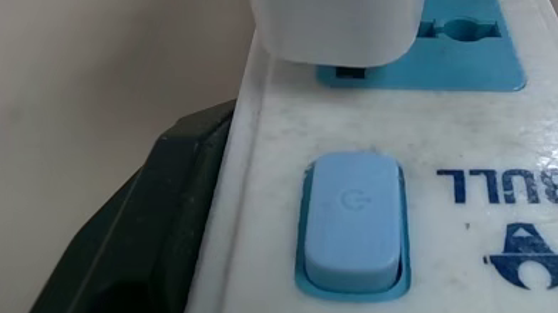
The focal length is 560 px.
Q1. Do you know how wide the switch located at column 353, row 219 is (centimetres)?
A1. roughly 1.1 centimetres

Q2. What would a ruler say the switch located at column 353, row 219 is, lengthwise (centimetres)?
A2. 1.7 centimetres.

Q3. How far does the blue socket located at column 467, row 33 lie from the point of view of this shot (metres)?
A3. It's about 0.101 metres away.

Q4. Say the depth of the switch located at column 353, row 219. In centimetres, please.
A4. Close to 6.5 centimetres.

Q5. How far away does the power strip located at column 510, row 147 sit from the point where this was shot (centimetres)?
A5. Its depth is about 7.7 centimetres.

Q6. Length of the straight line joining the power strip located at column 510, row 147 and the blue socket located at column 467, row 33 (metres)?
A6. Around 0.030 metres.

